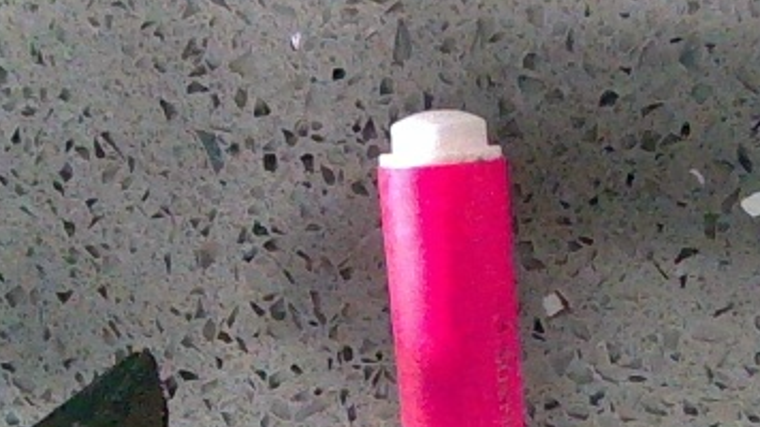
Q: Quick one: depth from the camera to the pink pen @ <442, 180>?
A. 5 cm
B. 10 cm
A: B
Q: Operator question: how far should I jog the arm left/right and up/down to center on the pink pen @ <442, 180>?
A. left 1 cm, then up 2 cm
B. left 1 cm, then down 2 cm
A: A
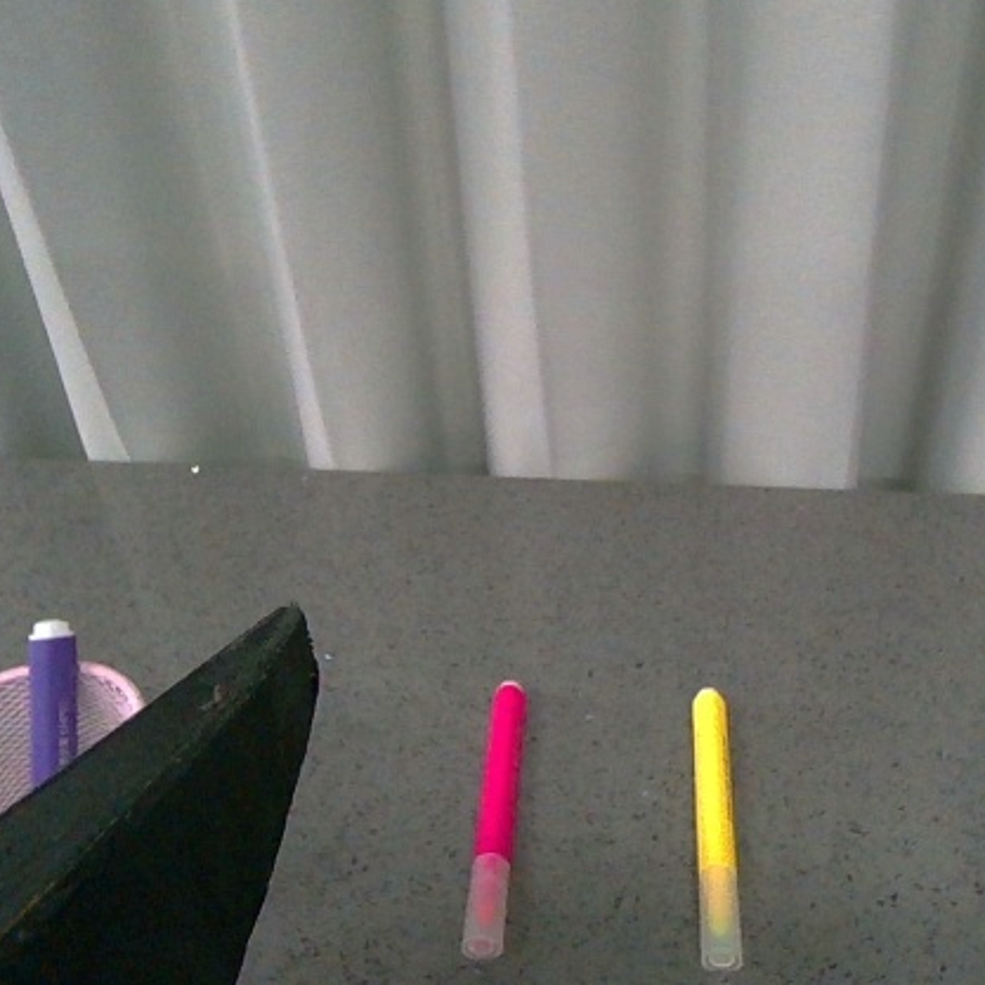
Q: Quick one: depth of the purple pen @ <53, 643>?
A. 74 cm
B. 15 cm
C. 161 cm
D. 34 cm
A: D
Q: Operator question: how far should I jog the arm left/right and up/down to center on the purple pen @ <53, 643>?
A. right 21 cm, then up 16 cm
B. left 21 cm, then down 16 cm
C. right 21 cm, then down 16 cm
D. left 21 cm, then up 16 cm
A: B
